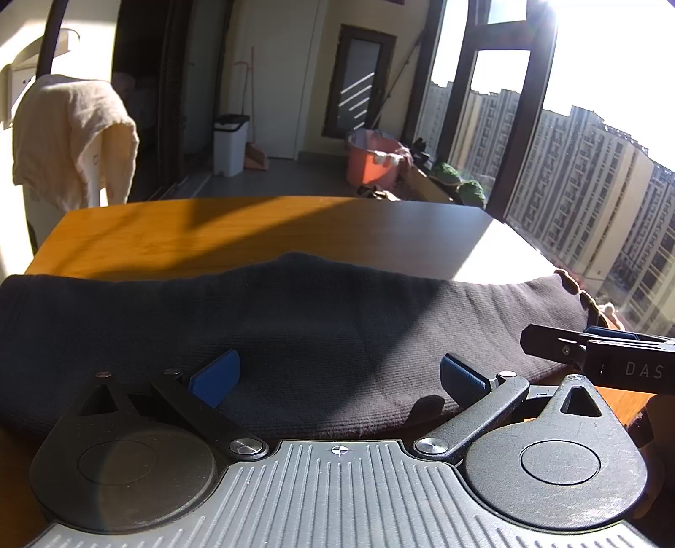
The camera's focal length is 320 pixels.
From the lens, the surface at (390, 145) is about 83.8in away.
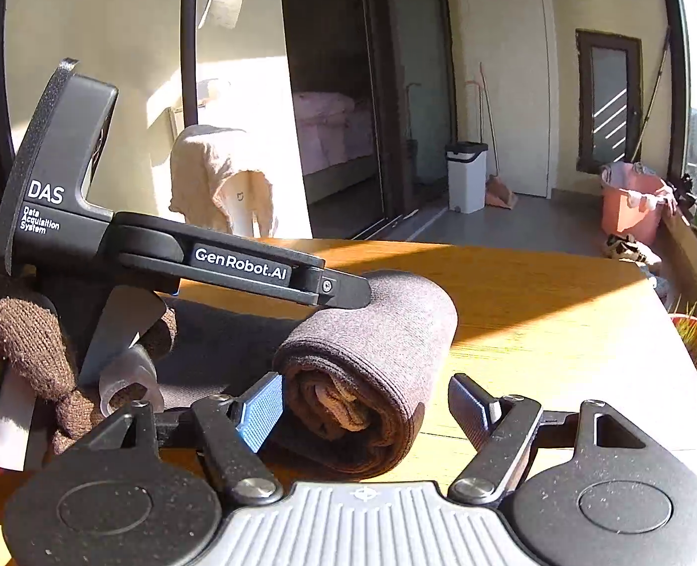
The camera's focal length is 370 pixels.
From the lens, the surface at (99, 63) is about 20.5in away.
